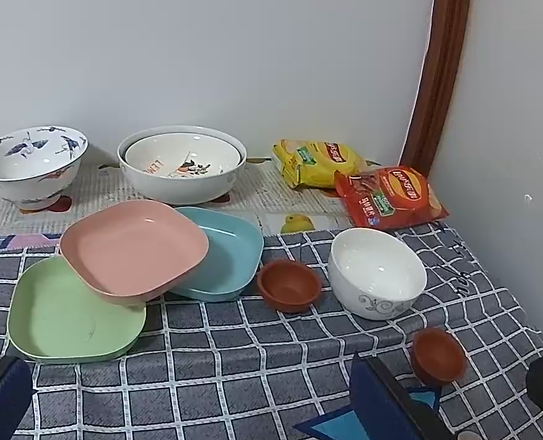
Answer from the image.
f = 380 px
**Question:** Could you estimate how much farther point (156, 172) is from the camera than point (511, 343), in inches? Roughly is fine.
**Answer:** 7 in.

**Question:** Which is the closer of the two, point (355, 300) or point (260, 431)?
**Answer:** Point (260, 431).

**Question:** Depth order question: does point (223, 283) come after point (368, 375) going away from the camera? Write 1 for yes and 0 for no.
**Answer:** 1

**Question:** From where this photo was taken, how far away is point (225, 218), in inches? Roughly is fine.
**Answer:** 20 in.

